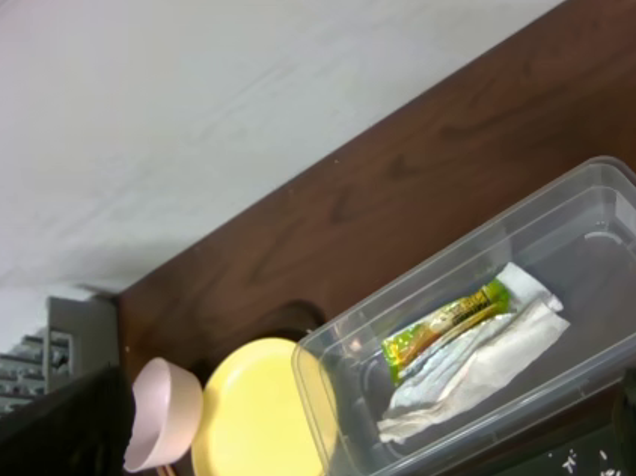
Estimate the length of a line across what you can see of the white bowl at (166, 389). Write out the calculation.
Physical size ≈ 10.5 cm
Opposite edges: (159, 464), (171, 363)
Size in the image = √((171 - 159)² + (464 - 363)²) = 102 px
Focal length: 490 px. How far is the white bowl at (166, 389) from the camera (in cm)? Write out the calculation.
Depth = focal length × physical size / size in the image = 490 × 10.5 / 102 = 50.4 cm
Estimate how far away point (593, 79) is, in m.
0.515
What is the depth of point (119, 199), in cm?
59.1
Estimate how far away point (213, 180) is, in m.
0.615
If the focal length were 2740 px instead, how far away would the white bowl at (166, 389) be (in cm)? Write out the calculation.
Depth = focal length × physical size / size in the image = 2740 × 10.5 / 102 = 282.1 cm
